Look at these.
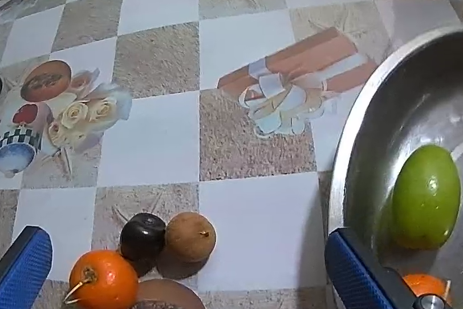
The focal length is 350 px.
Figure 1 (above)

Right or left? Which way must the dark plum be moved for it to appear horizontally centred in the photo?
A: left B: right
B

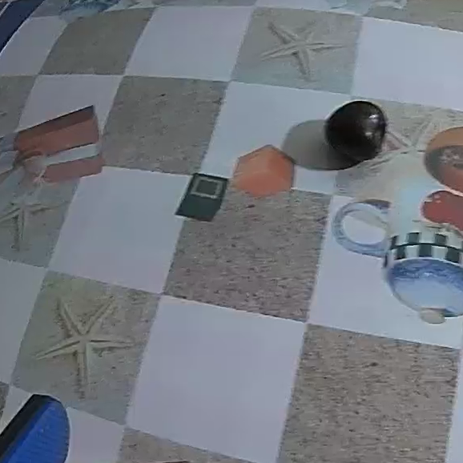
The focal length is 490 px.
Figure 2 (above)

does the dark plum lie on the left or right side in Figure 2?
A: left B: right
B

